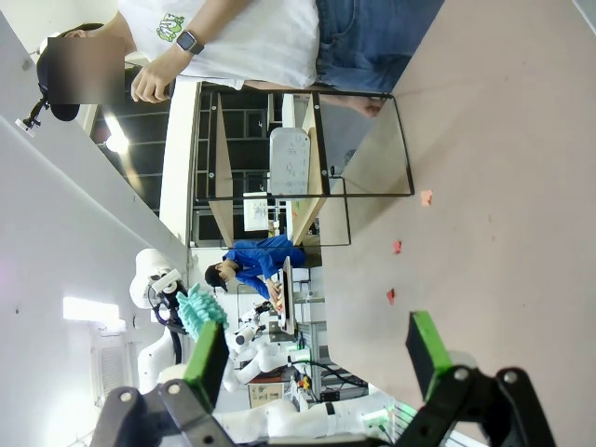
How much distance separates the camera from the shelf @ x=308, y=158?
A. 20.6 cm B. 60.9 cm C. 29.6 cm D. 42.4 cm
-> B
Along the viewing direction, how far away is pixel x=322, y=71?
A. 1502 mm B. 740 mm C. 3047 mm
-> B
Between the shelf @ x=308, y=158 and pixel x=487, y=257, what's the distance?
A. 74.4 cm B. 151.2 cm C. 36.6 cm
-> C
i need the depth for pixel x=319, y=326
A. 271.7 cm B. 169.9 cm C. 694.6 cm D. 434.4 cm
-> A
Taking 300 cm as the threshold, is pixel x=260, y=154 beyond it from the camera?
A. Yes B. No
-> A
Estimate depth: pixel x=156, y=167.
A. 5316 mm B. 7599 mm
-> A
